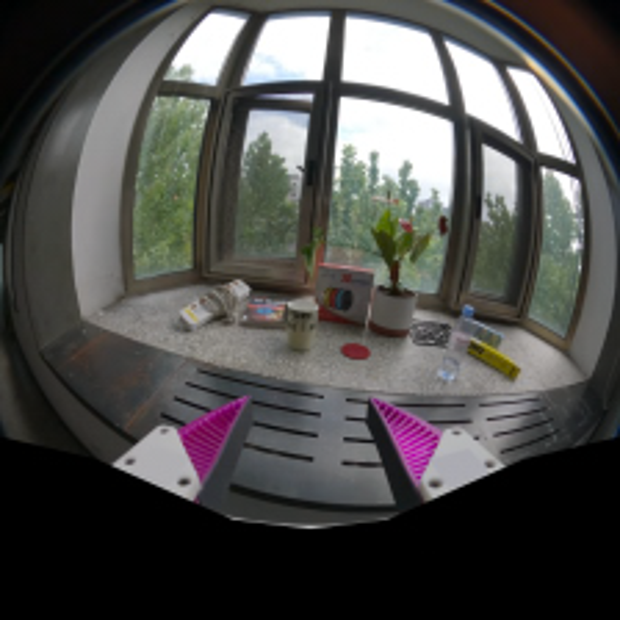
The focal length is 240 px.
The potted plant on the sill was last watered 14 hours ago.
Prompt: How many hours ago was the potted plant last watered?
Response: The potted plant was last watered 14 hours ago.

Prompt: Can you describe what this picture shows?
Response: A gripper with two magenta-ribbed fingers faces a speckled windowsill with various small items on it, including a potted plant, a bottle and some boxes. Behind the sill are tall windows with green trees and a cloudy sky outside.

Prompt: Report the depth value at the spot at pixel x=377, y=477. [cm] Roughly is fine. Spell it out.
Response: thirty-two centimetres

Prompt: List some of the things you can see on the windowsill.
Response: Potted plant, boxes, cream cup, clear bottle, red disc

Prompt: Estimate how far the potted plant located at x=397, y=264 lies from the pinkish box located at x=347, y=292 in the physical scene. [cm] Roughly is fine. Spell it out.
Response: twenty-one centimetres

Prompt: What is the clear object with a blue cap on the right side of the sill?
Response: A plastic bottle

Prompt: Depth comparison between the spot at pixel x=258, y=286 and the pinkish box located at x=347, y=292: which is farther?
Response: the spot at pixel x=258, y=286

